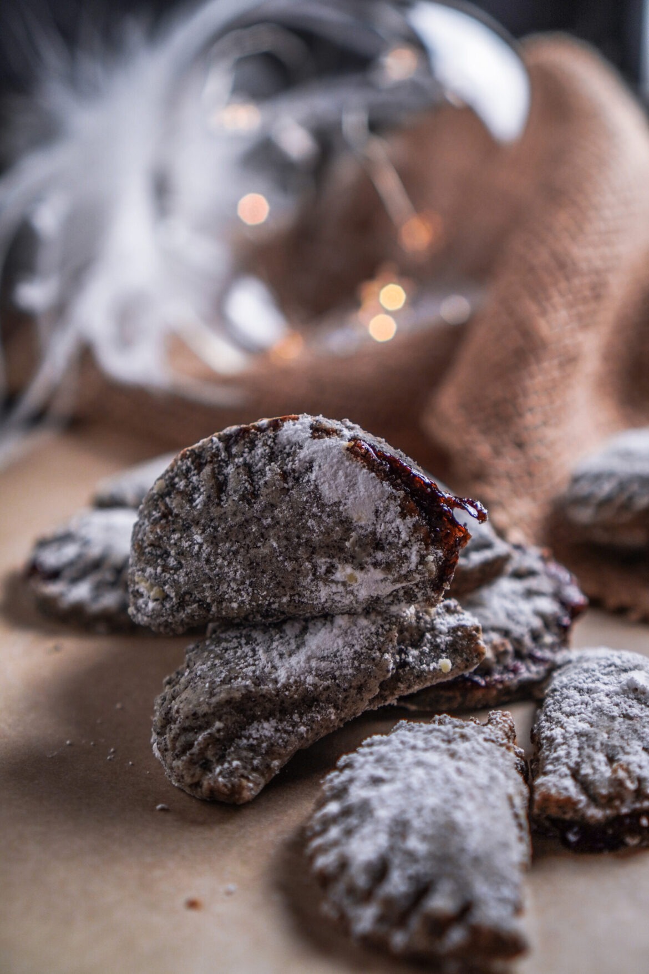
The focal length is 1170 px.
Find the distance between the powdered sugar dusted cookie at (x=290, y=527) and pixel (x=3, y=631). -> ~4.2 inches
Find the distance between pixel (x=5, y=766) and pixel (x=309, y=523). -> ~3.2 inches
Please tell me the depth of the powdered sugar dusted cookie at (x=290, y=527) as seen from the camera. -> ~8.9 inches
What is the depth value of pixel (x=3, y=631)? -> ~11.7 inches
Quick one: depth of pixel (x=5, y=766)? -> ~9.3 inches
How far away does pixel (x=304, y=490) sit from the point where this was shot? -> ~8.8 inches
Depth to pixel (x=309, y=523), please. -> ~8.9 inches
